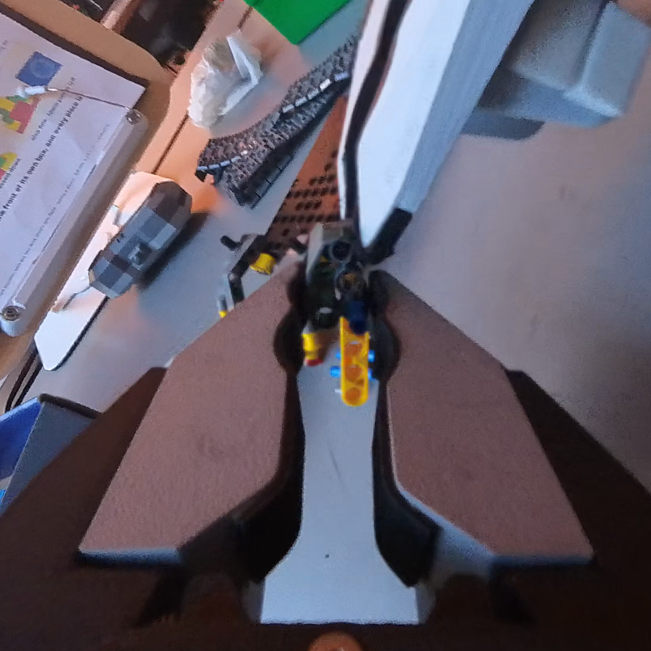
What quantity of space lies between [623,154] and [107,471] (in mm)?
186

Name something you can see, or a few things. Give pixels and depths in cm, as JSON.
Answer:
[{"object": "short yellow holed beam", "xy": [353, 365], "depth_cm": 13.7}, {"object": "small brick sub-assembly", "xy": [342, 304], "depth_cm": 12.4}, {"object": "grey table", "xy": [614, 272], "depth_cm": 15.3}]

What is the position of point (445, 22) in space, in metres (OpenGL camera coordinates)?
(0.023, 0.058, -0.094)

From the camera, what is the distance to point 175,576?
0.209 feet

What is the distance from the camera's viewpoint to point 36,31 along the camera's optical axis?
435mm

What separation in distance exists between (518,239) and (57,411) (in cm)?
26.9

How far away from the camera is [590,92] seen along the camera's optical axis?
11.1cm

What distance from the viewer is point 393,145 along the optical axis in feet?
0.355

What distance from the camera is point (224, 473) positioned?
0.247ft

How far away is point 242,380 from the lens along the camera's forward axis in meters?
0.092

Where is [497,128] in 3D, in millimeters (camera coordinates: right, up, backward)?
(51, 58, -144)

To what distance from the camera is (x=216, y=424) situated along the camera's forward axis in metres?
0.084

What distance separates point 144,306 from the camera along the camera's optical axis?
41.6 centimetres
